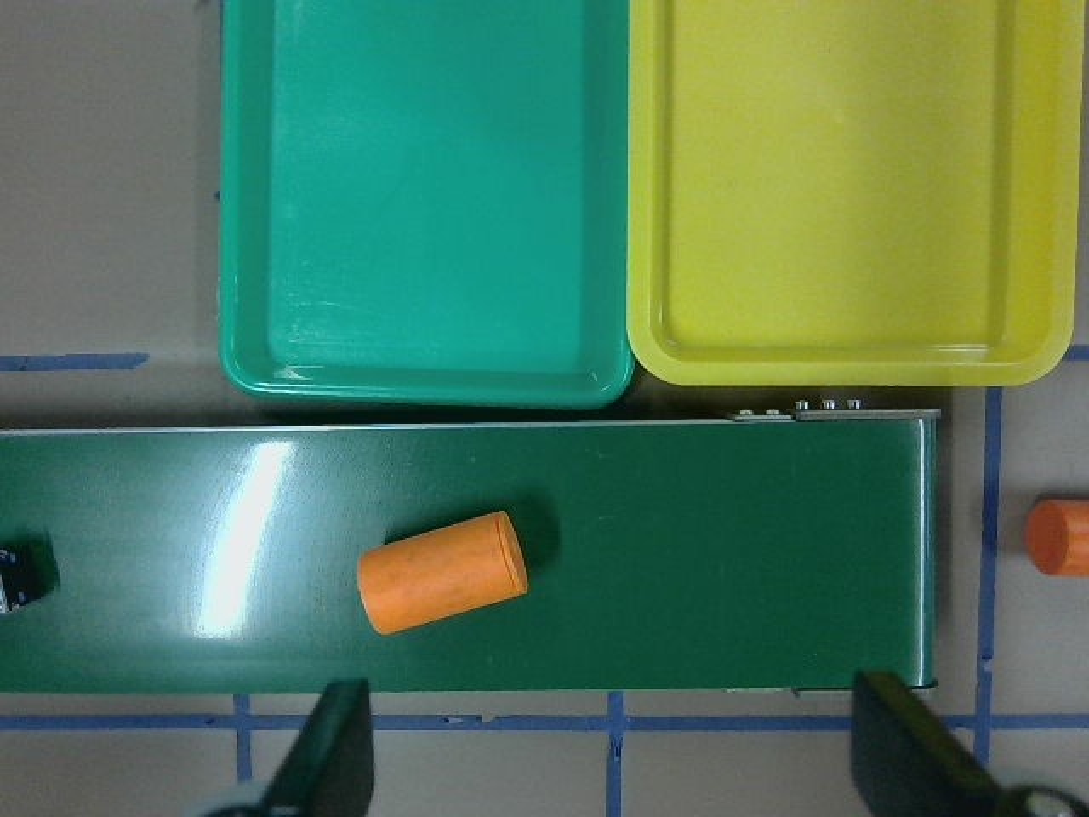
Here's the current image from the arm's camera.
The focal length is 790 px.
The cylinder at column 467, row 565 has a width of 45 mm.
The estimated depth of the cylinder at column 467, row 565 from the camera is 421 mm.
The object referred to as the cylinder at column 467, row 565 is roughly 89 mm long.
